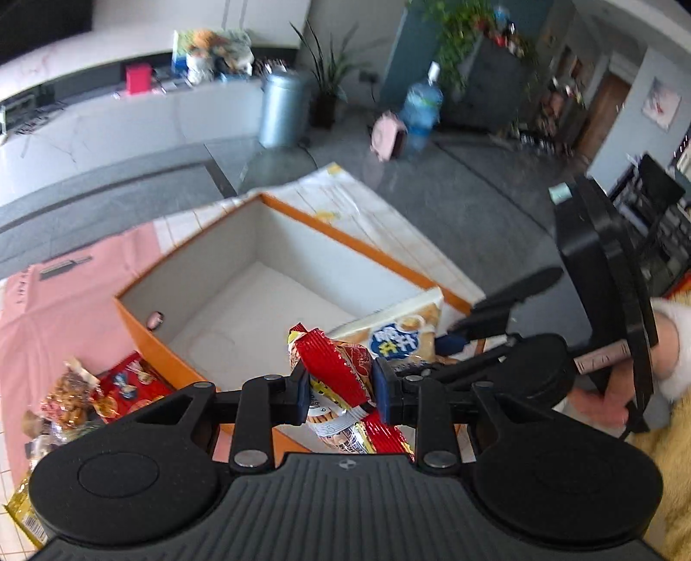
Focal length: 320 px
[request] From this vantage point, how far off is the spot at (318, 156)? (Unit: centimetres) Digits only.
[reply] 154
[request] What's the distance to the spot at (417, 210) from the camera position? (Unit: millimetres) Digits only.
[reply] 1399
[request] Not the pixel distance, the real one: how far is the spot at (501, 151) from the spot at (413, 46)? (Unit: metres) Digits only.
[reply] 1.31
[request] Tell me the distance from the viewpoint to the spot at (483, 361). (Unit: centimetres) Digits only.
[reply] 16
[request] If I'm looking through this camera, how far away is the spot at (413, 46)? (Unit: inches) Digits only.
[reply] 73
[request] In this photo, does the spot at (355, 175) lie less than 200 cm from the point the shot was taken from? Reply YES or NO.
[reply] YES
